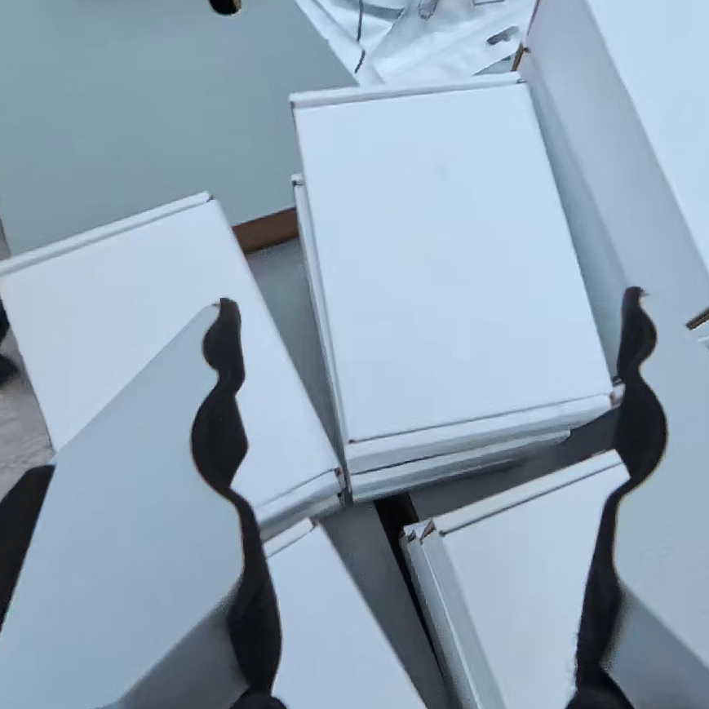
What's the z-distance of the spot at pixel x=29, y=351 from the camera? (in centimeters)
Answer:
31 centimeters or so.
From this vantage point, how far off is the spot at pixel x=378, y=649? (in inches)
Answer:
The camera is 11 inches from the spot at pixel x=378, y=649.
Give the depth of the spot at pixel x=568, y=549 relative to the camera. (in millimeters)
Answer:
Estimated at 228 millimeters.
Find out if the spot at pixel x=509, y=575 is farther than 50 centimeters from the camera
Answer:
no
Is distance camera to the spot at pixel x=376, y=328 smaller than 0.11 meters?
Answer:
no
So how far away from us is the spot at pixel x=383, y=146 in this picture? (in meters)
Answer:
That's 0.28 meters.
